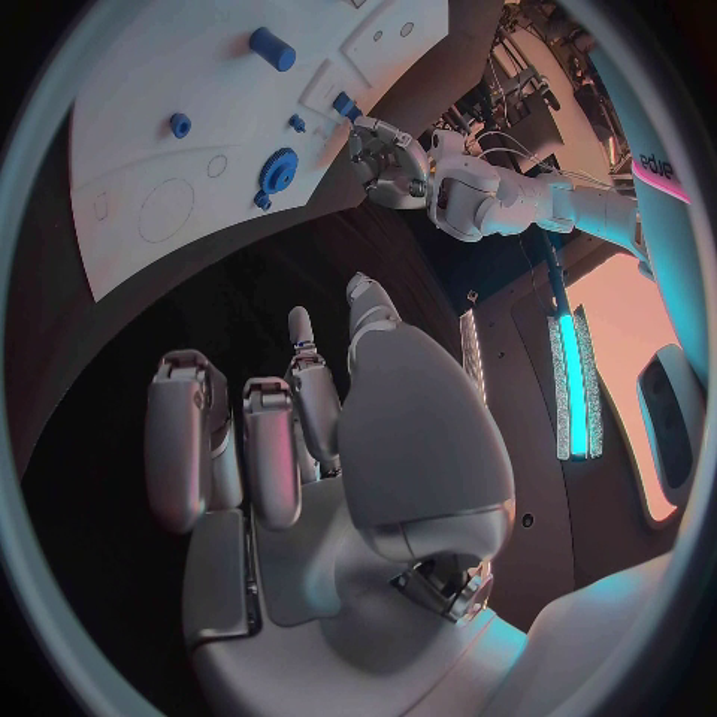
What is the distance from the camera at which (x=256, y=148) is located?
6.43 inches

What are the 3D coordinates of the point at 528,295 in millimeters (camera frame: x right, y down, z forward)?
(2411, -696, 2105)

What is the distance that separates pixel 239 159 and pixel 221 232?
0.112m

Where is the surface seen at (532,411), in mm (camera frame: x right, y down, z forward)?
(1675, 401, 1414)

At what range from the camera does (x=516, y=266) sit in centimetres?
234.7

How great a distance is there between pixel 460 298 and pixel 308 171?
3.245m

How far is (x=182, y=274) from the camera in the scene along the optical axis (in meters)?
0.222

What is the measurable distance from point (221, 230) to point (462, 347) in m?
2.983

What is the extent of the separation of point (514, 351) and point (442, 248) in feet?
4.944

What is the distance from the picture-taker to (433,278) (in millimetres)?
2608

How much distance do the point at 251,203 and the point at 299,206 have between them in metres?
0.176

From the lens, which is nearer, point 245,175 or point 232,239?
point 245,175

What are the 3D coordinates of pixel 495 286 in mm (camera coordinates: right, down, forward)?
(2225, -904, 2621)

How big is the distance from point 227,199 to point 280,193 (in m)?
0.108

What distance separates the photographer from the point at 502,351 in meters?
2.055

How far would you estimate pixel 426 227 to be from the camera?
8.194 ft

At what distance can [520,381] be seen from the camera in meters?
1.694

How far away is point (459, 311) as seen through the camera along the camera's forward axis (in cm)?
306.2

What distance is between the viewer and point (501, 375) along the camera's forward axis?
1920 mm
